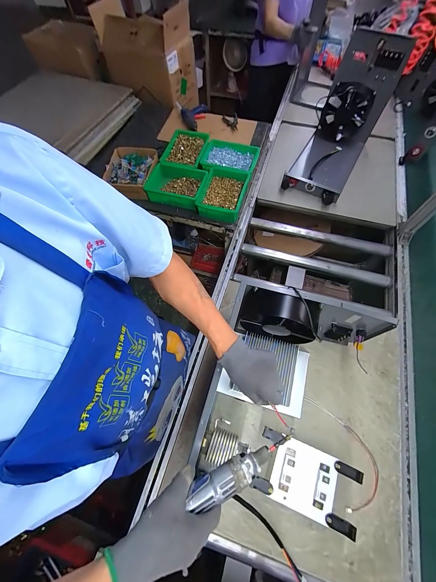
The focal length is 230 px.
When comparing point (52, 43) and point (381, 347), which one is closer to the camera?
point (381, 347)

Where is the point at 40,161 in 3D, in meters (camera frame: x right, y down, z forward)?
(-0.166, -0.120, 0.217)

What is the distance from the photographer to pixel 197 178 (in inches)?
40.71

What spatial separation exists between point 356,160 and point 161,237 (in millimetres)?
1244

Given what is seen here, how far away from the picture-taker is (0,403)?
0.168m

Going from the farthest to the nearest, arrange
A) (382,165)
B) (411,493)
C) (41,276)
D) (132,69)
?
(132,69), (382,165), (411,493), (41,276)

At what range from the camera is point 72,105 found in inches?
52.32

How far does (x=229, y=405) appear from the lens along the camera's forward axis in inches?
26.92

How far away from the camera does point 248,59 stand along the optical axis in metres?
1.759

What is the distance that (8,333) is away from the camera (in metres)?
0.169

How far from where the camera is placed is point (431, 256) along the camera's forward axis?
0.883 m

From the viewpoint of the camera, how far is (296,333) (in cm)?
62.3

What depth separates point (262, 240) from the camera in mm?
1233

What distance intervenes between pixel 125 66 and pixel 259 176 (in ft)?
3.201

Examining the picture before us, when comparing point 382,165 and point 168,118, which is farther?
point 168,118

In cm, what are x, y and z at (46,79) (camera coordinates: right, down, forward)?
(-97.2, -119.4, 132.5)

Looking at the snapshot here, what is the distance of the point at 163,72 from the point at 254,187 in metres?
0.780

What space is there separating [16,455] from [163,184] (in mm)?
1084

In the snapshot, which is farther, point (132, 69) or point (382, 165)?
point (132, 69)

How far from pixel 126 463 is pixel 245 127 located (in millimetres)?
1435

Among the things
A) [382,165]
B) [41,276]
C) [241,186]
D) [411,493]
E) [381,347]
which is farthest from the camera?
[382,165]

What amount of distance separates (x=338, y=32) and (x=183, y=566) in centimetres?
240.0

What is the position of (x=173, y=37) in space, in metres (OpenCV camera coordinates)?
(-0.207, -1.183, 1.103)
